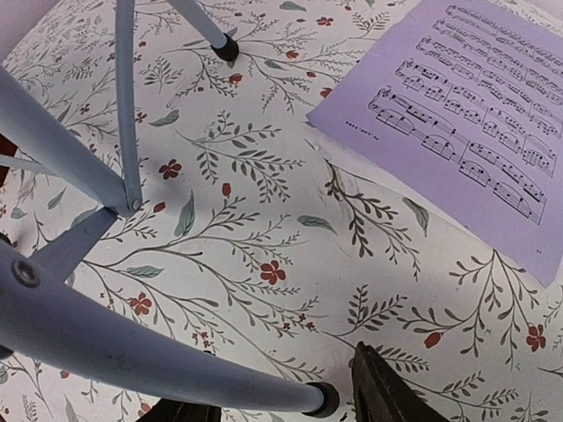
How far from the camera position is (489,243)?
16.0 centimetres

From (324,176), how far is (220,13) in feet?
0.757

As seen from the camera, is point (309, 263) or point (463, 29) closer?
point (309, 263)

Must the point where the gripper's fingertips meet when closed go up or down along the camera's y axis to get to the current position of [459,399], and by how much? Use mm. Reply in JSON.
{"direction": "down", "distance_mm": 59}

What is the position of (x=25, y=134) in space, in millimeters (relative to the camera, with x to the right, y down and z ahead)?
(-101, -29, 85)

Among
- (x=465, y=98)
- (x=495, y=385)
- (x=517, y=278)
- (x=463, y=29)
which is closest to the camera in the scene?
(x=495, y=385)

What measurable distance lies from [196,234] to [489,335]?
194mm

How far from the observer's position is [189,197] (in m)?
0.194

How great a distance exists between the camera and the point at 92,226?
0.427 ft

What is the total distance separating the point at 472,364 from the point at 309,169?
0.528ft

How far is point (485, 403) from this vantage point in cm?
12.5

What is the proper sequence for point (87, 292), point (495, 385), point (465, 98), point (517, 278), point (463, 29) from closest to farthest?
point (495, 385) < point (517, 278) < point (87, 292) < point (465, 98) < point (463, 29)

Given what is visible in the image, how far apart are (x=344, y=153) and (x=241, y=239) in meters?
0.086

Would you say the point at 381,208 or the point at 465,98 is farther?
the point at 465,98

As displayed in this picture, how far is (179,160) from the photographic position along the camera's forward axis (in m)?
0.207

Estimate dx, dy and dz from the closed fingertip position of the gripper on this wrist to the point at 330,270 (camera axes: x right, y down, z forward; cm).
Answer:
(2.6, -1.7, 7.4)

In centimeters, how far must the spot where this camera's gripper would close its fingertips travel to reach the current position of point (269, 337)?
6.7

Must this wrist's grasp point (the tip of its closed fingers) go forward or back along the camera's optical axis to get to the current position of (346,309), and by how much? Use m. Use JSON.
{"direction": "forward", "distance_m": 0.065}

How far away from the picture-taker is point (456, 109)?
0.197 meters

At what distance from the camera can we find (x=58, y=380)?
0.154 metres

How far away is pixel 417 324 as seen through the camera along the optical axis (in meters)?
0.150

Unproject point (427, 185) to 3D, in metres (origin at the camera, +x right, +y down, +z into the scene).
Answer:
(0.093, -0.015, 0.177)

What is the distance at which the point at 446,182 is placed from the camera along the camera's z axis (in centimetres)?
17.7

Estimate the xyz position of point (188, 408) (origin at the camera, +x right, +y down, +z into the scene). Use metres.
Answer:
(-0.024, 0.052, 0.063)

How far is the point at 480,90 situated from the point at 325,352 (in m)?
0.234

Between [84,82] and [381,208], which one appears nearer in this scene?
[381,208]

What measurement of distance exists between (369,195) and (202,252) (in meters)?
0.109
